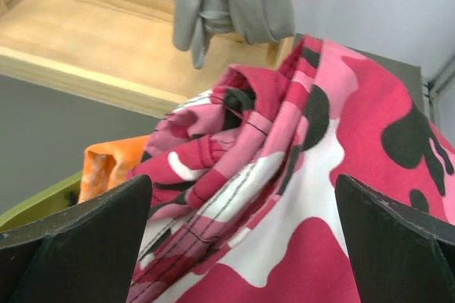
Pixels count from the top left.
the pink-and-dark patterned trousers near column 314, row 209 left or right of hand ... right
